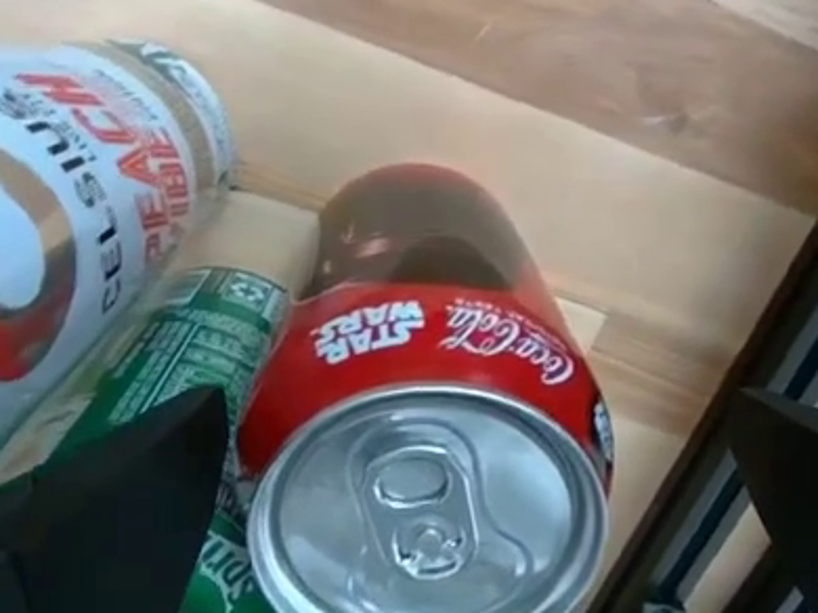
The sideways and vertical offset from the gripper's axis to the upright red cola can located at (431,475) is 1 cm left and 1 cm down.
